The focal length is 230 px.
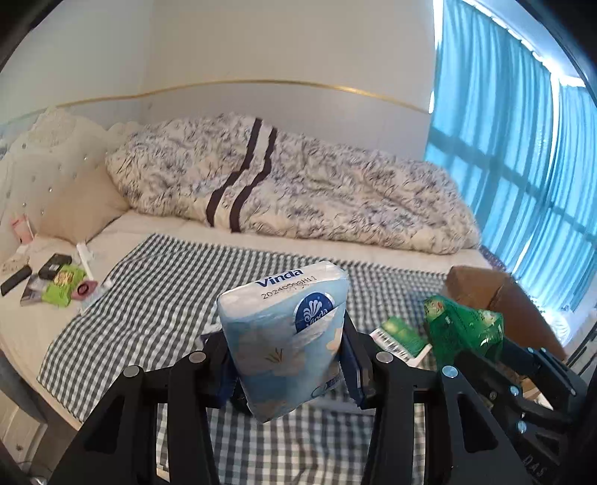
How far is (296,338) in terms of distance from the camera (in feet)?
0.26

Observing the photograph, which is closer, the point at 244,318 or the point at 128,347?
the point at 244,318

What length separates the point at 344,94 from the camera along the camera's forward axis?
1.10 metres

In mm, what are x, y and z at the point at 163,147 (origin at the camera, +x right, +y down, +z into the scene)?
(-531, -458, 788)

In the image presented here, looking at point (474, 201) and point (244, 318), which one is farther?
point (474, 201)

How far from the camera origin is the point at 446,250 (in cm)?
66.7

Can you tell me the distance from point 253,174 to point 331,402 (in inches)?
32.85

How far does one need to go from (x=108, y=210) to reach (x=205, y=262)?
0.55m

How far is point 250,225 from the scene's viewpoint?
2.328 feet

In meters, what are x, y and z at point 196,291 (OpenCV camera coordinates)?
(-0.204, 0.077, 0.475)

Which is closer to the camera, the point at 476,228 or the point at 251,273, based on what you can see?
the point at 251,273

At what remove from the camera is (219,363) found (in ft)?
0.25

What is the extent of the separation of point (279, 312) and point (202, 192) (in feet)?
2.49

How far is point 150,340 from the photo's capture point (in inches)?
13.60

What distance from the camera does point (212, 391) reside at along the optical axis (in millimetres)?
64

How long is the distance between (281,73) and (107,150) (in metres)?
1.14

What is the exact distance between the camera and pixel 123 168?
0.71 m
